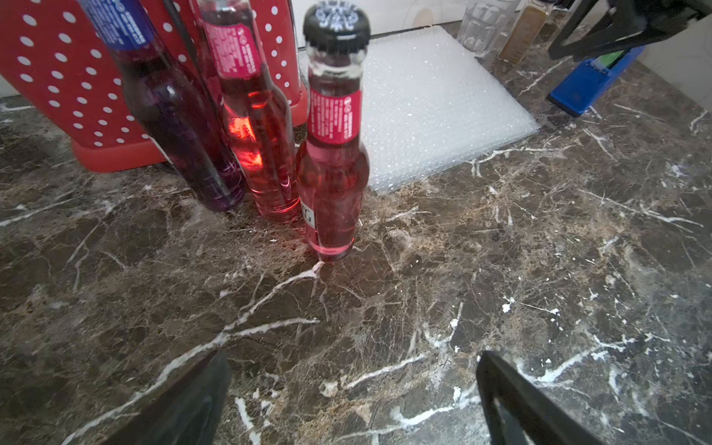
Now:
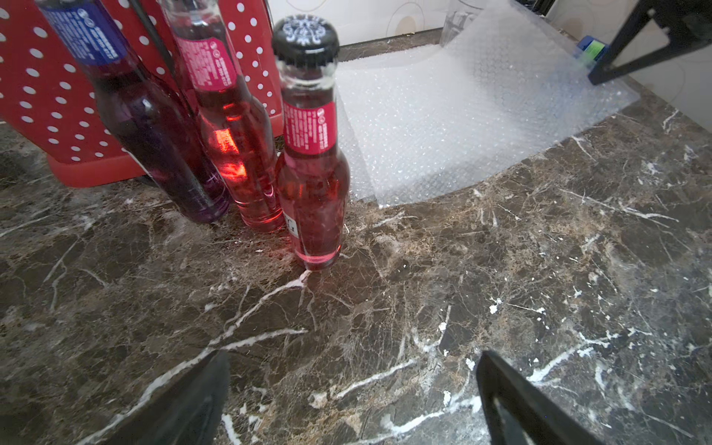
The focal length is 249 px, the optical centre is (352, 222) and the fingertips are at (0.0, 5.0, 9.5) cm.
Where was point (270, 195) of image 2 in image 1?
[286, 186]
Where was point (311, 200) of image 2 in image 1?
[331, 190]
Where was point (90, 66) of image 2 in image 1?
[119, 51]
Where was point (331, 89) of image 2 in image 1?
[358, 78]
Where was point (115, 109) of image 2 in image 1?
[140, 95]
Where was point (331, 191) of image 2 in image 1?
[350, 183]
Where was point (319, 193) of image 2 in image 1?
[339, 183]
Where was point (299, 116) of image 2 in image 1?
[326, 105]
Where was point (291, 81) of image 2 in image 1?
[320, 68]
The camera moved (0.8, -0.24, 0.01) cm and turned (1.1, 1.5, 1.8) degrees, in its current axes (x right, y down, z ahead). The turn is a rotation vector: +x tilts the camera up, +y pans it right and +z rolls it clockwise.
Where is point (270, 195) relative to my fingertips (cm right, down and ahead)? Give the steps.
Same point in image 1: (286, 186)
Lens distortion: small
Without the rotation = (286, 186) rotated by (-1.1, -1.5, -1.8) degrees = (278, 193)
Disparity in x = 278 - 270 = 8 px, too small to triangulate
Depth ≈ 23.9 cm
Right of the camera ≈ -7.9 cm
Down from the camera ≈ -2.4 cm
From the fingertips = (right, down, depth) - fingertips = (-7.9, -2.4, 23.9) - (0.0, 5.0, 9.5) = (-7.9, -7.4, 14.4) cm
Between the fingers? no
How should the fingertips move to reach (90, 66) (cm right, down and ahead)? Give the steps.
Same point in image 1: (119, 51)
Lens distortion: small
Without the rotation = (119, 51) rotated by (-1.1, -1.5, -1.8) degrees = (104, 61)
Disparity in x = 104 - 90 = 14 px
Pixels from centre = 104 - 352 = -248 px
Depth = (focal length · move right - pixels from centre · move ahead) / disparity = (249 · 0.8 - (-248) · 0.01) / 14 = (199.2 - (-2.48)) / 14 = 201.68 / 14 = 14.4 cm
Right of the camera ≈ -15.2 cm
Down from the camera ≈ -8.5 cm
From the fingertips = (right, down, depth) - fingertips = (-15.2, -8.5, 14.4) - (0.0, 5.0, 9.5) = (-15.2, -13.5, 4.9) cm
Between the fingers? no
